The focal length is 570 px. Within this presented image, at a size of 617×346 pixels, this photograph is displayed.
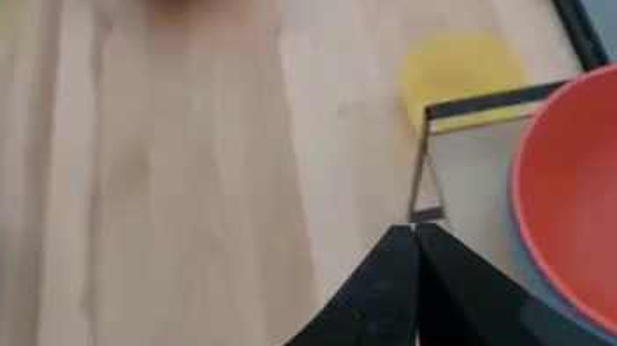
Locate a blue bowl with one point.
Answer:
[547, 287]

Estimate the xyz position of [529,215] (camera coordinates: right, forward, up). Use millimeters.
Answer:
(114, 285, -22)

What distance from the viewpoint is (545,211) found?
297mm

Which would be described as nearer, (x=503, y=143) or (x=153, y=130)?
(x=503, y=143)

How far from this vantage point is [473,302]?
0.234 feet

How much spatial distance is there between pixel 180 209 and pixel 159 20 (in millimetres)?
231

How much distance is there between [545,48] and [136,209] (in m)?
0.44

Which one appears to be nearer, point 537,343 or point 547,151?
point 537,343

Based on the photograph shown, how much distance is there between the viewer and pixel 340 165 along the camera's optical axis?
21.05 inches

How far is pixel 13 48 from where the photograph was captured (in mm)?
636

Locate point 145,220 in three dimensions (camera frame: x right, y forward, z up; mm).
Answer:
(-147, 531, -43)

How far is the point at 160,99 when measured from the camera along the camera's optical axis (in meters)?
0.59

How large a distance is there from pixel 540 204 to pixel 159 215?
0.35m

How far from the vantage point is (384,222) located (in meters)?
0.51

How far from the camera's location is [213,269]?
50.4 centimetres

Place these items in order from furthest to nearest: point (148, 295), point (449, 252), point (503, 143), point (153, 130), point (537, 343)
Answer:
point (153, 130) → point (148, 295) → point (503, 143) → point (449, 252) → point (537, 343)

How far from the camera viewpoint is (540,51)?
567mm

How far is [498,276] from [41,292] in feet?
1.67
